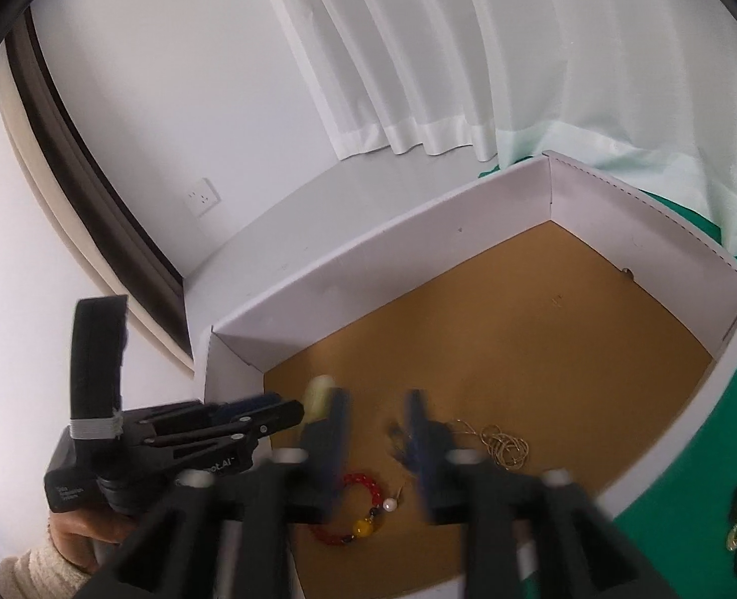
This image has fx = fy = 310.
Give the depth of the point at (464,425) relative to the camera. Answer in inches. Approximately 9.3 inches.
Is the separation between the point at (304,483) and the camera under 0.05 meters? No.
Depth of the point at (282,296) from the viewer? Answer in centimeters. The point at (282,296) sits about 31.2 centimeters away.
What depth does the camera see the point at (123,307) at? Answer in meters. The camera is 0.102 meters from the point at (123,307).
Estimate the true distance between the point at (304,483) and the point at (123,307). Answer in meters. 0.105 meters or so.
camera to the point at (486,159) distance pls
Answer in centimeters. Maybe 57.4 centimeters.
